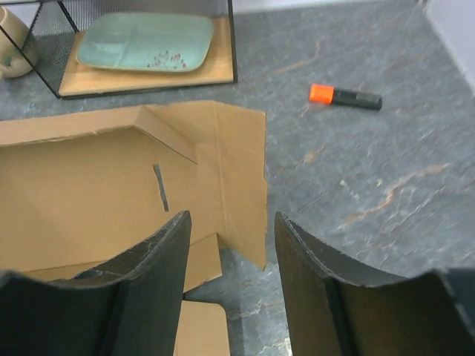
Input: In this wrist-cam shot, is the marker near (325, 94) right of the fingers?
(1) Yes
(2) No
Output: (1)
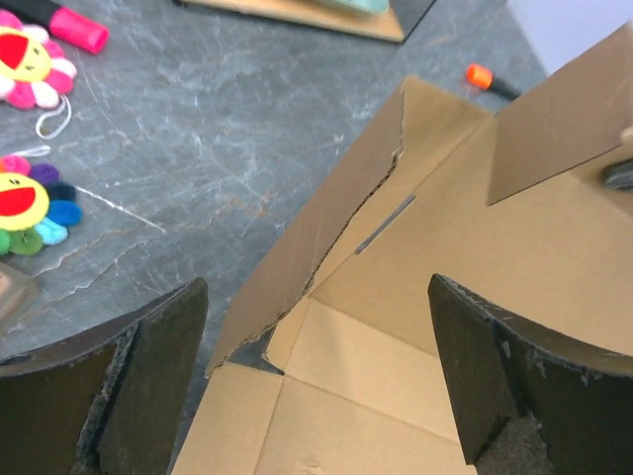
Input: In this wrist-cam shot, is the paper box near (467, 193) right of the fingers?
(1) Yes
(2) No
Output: (1)
